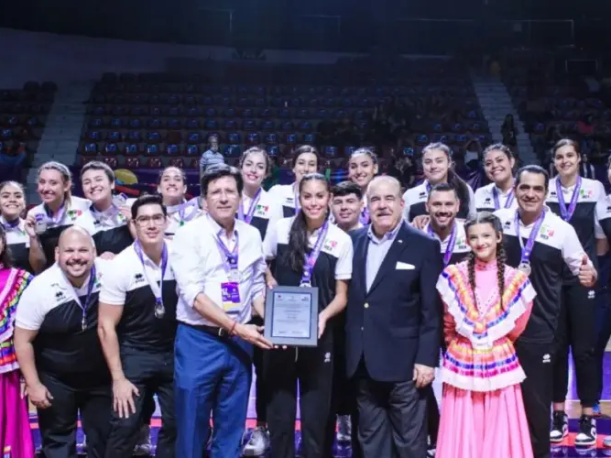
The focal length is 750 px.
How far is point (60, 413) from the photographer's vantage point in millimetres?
3829

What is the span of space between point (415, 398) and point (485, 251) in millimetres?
823

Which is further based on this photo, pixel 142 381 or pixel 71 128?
pixel 71 128

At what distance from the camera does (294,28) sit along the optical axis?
18.7m

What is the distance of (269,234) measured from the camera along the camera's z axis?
4.25 metres

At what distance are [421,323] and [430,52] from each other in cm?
1625

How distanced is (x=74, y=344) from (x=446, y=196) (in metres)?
2.14

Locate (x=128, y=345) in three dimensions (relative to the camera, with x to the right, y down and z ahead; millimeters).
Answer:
(-911, 602, 3877)

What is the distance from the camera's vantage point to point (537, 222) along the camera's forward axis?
4226mm

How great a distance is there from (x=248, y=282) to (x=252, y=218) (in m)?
1.09

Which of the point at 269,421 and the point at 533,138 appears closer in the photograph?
the point at 269,421

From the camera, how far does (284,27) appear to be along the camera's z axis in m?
18.7

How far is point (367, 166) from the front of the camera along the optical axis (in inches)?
196

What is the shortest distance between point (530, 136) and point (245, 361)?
491 inches

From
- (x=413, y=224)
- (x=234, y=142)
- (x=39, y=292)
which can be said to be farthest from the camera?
(x=234, y=142)

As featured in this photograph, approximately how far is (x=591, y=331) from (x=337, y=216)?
1.72 m

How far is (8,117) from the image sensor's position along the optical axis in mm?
15471

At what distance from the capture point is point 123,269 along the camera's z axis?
3.80m

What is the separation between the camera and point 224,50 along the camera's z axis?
18.7 metres

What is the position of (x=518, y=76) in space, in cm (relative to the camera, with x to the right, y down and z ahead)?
(502, -359, 1764)

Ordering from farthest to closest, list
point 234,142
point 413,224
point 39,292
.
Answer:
1. point 234,142
2. point 413,224
3. point 39,292

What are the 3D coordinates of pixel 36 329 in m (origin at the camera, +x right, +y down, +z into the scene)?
(-1.35, 0.50, 3.77)

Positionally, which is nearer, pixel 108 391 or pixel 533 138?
pixel 108 391
